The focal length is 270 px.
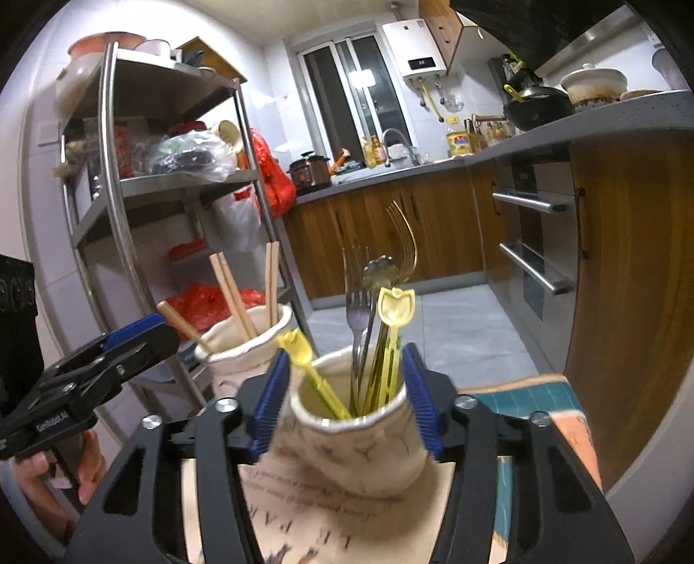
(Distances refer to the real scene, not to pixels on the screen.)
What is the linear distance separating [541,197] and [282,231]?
1.48 meters

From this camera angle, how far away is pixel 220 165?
0.60 m

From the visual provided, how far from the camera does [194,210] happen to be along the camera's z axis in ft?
3.01

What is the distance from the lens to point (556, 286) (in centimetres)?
53.8

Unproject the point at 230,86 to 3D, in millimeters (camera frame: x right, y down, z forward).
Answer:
(-411, -699, 666)

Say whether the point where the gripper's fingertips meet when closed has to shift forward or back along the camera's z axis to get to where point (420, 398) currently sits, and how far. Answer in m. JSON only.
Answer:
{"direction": "back", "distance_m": 0.043}

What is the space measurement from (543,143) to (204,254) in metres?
1.04

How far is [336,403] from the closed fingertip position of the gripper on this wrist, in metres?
0.06

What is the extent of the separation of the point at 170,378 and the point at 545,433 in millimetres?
616

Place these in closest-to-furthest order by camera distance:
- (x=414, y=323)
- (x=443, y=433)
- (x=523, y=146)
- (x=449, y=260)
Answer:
1. (x=443, y=433)
2. (x=523, y=146)
3. (x=414, y=323)
4. (x=449, y=260)

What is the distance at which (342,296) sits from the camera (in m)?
1.82

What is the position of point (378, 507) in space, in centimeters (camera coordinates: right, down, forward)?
(2.2, 16.4, 14.7)

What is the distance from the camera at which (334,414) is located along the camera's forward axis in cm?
16.9

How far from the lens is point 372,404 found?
0.17 meters

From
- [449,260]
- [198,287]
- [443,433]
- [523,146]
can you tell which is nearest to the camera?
[443,433]

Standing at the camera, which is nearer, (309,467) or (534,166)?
(309,467)

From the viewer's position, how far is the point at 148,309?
0.40 m

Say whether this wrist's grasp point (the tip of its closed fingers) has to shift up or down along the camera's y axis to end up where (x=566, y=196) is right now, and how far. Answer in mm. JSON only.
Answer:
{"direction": "up", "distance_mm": 241}

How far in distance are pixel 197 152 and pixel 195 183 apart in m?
0.08

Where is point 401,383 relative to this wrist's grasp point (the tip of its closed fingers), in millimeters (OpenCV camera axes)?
(34, 26, 34)

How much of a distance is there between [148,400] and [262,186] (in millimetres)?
812

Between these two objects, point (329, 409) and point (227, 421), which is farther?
point (329, 409)

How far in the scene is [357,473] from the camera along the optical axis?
131 mm

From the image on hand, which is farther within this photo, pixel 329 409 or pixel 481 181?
pixel 481 181

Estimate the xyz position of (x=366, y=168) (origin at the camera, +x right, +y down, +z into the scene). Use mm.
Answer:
(148, -964, 2017)

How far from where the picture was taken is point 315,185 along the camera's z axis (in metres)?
1.68

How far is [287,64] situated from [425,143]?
4.403 feet
